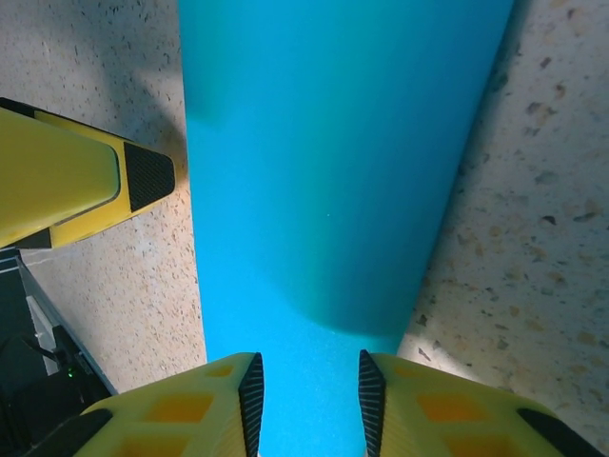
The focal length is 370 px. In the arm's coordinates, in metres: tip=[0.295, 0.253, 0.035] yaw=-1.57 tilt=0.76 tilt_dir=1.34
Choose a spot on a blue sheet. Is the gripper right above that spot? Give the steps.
Blue sheet: pixel (330, 109)
Where the gripper would land: (365, 332)
Gap right in the picture ≈ -0.012 m
Gap up in the picture ≈ 0.062 m
Picture right, in the arm's axes = (cos(yaw), sin(yaw)) = (cos(-1.57), sin(-1.57)) = (0.001, -1.000)
Picture up, in the arm's axes = (-sin(yaw), cos(yaw)) = (1.000, 0.001)
Move = gap right × picture right + gap up × picture up = -0.012 × (0.001, -1.000) + 0.062 × (1.000, 0.001) = (0.062, 0.012) m
Target = tip + move = (0.295, 0.253) + (0.062, 0.012) = (0.357, 0.265) m
Length of the move = √(0.062² + 0.012²) = 0.063 m
Lined up (within 0.02 m)? 0.063 ≥ 0.02, so no
